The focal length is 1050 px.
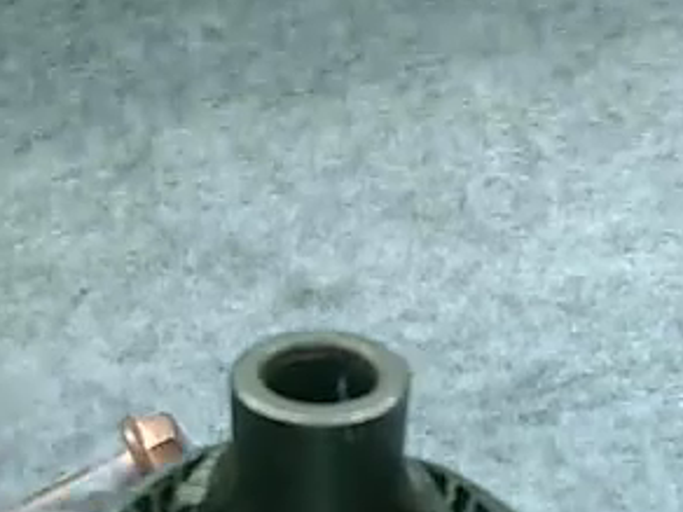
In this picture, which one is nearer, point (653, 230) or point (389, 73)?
point (653, 230)

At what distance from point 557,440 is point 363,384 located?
113mm

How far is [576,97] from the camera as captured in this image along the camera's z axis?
0.271m

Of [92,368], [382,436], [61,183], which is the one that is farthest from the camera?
[61,183]

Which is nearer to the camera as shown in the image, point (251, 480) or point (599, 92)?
point (251, 480)

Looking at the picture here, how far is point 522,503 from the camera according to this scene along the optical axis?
7.91 inches

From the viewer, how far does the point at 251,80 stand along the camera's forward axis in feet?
0.940

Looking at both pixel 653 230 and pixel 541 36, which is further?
pixel 541 36

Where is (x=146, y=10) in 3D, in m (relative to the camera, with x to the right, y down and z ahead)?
(-0.057, -0.071, 0.310)

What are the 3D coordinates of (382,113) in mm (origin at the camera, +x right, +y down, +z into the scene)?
(11, -37, 274)

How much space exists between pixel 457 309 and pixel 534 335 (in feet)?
0.059

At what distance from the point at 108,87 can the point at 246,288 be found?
8.4 cm

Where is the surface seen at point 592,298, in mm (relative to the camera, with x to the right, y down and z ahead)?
(55, 9, 230)

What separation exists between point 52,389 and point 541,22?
0.533 ft

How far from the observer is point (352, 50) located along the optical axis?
291mm

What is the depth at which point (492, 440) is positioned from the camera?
0.210m

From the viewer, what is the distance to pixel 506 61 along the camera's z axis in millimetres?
282

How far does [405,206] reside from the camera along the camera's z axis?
252 mm

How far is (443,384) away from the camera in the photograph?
0.720 feet

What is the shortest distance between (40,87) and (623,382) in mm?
175

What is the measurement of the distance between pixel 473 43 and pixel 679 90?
0.056 m

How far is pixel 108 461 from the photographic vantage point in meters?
0.207

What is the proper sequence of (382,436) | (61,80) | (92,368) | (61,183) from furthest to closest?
(61,80) → (61,183) → (92,368) → (382,436)
